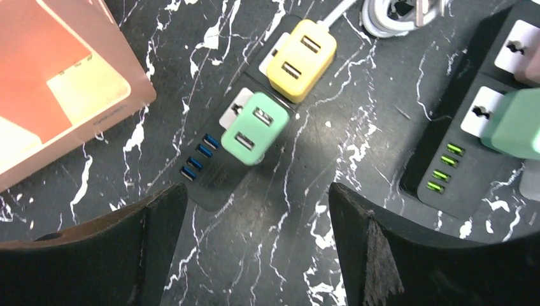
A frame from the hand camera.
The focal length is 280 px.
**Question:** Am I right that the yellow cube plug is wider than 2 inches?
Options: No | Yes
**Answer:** No

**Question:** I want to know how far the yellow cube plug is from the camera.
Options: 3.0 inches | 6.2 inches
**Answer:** 6.2 inches

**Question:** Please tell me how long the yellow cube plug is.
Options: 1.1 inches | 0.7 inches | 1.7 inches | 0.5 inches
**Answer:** 1.7 inches

